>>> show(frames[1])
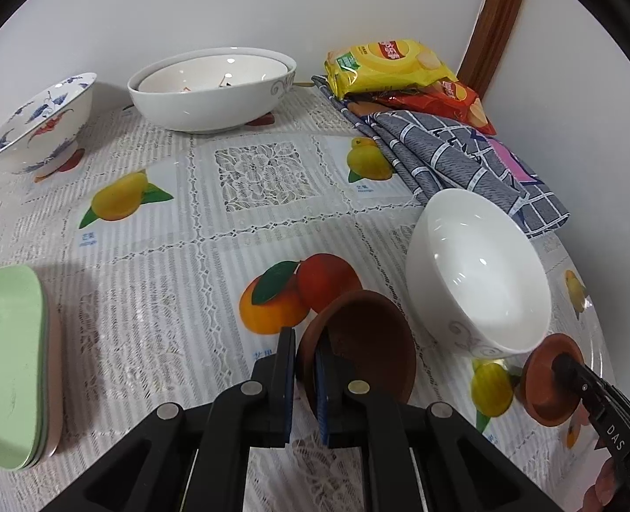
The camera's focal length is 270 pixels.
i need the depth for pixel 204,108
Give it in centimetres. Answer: 20.8
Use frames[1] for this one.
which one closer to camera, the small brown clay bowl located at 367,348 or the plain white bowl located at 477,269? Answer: small brown clay bowl
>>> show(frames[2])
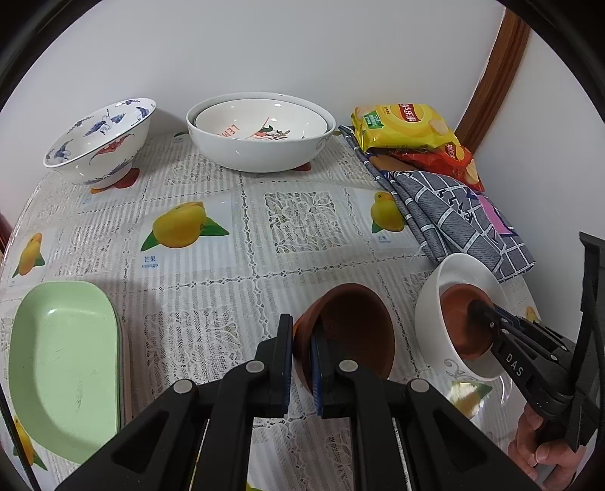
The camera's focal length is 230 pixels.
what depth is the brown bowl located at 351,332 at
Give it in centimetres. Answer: 13.1
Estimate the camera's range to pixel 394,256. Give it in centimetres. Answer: 24.6
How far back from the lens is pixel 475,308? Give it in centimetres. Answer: 16.7
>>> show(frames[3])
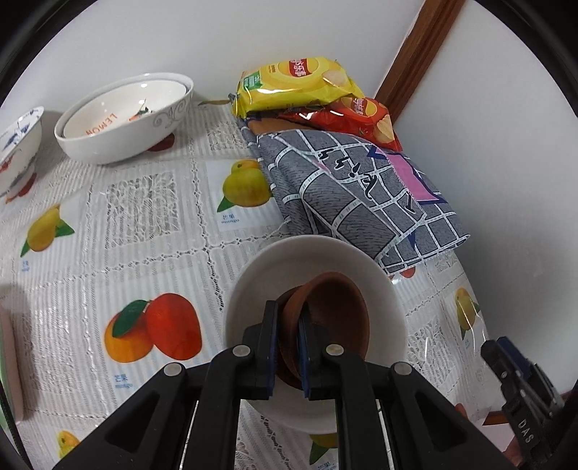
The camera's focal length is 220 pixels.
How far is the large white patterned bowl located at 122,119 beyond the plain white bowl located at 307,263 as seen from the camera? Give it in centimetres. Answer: 7.2
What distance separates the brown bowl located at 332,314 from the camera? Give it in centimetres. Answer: 13.3
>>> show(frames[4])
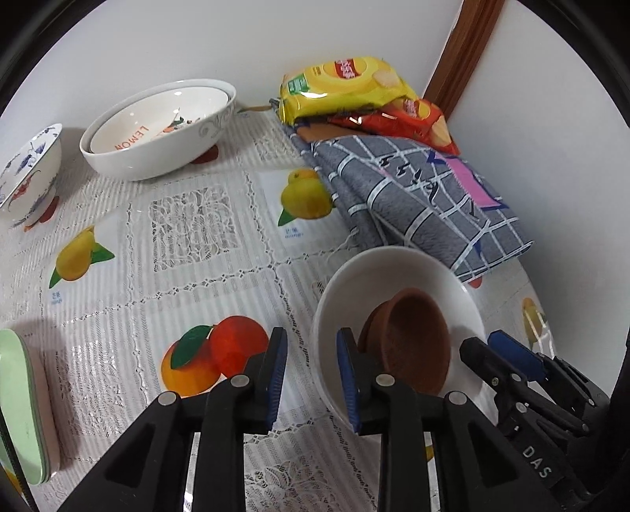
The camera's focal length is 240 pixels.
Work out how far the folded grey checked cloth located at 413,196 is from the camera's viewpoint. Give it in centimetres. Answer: 17.6
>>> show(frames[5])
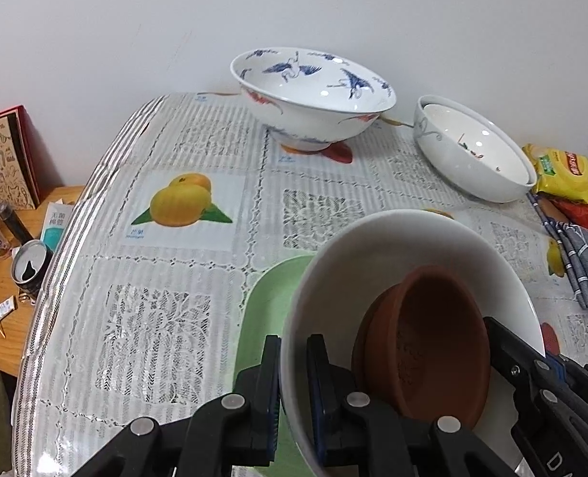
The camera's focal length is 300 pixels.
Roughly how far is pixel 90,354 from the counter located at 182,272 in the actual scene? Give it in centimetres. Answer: 9.4
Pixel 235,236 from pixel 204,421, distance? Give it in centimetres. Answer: 18.4
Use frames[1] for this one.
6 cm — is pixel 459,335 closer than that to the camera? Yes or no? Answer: No
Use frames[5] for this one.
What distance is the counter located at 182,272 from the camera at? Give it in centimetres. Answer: 20.9
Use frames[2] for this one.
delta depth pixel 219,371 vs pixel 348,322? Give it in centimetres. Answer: 2.1
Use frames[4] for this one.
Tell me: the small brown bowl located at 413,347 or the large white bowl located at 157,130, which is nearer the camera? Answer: small brown bowl
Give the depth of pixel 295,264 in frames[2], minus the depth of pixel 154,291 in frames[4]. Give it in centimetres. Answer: 5.3
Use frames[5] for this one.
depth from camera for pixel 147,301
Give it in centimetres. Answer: 19.1
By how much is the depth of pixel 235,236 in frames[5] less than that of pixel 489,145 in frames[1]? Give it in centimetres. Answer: 5.7
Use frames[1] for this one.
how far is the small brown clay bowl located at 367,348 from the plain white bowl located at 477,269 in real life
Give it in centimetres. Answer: 13.0
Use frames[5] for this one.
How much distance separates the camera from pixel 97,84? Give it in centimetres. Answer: 34.4
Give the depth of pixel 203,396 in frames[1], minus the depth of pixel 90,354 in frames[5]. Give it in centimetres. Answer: -3.0
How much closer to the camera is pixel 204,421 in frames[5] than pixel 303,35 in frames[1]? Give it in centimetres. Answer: 26.1
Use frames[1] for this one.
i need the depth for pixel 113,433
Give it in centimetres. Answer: 10.0
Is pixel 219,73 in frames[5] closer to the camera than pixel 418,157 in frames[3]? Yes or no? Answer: Yes
